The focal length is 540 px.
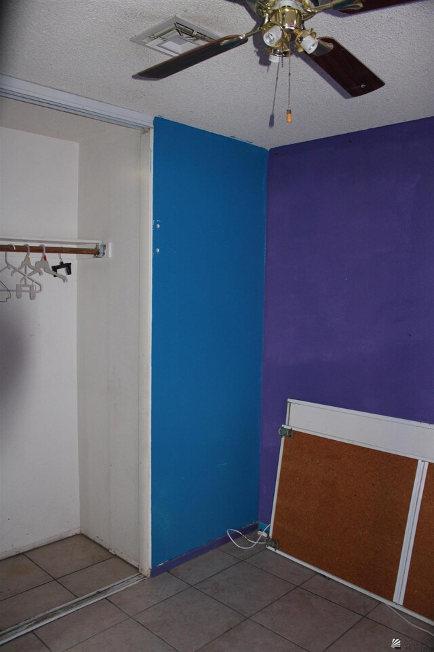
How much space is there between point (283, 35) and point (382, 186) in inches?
66.7

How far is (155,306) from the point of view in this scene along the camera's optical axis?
301 centimetres

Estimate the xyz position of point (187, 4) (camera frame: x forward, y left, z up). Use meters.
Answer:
(1.77, 0.10, 1.06)

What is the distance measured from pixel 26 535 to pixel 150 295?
5.73ft

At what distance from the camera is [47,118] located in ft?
9.78

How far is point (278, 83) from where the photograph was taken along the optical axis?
7.78ft

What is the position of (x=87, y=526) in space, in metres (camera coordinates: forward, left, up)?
(3.59, 0.87, -1.33)

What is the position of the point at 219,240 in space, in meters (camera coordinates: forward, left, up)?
(3.34, -0.01, 0.53)

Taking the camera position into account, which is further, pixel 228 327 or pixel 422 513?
pixel 228 327

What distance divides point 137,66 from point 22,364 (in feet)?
6.30

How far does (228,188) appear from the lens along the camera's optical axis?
11.1ft

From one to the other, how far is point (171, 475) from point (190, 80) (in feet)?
6.93

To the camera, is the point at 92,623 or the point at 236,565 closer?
the point at 92,623

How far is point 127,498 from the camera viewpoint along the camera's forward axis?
3.21 m

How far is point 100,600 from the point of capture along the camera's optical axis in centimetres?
282

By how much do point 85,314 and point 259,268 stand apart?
3.92 feet

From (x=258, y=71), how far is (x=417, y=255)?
130 cm

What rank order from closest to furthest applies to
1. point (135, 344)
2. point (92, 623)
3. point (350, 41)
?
1. point (350, 41)
2. point (92, 623)
3. point (135, 344)

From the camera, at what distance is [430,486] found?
275cm

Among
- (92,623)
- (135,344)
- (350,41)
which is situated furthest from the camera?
(135,344)

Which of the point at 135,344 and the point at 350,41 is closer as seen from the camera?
the point at 350,41

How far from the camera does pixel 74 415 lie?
3.62 metres

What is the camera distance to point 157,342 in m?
3.03
